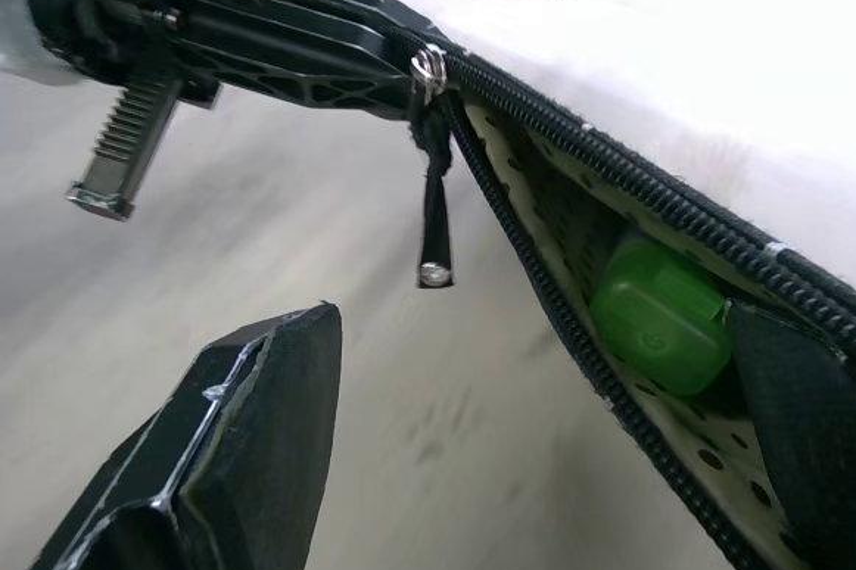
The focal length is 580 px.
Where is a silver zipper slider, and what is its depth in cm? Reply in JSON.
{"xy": [428, 68], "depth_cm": 12.1}
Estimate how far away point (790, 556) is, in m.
0.08
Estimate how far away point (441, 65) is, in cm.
12.1
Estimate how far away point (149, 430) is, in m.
0.06
